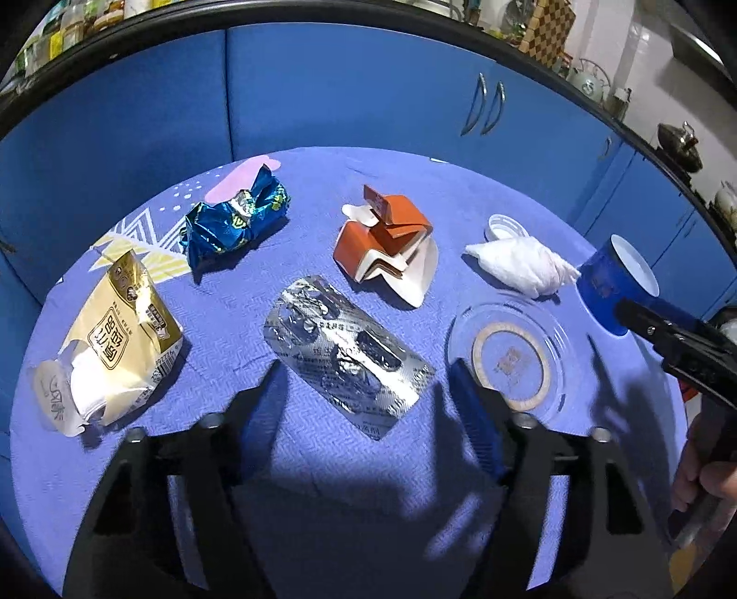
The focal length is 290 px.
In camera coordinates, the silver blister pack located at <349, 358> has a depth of 0.111 m.
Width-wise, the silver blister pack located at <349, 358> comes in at 0.040 m.
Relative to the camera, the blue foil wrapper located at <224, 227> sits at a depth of 0.142 m.
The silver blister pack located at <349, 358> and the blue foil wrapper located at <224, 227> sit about 0.101 m from each other.
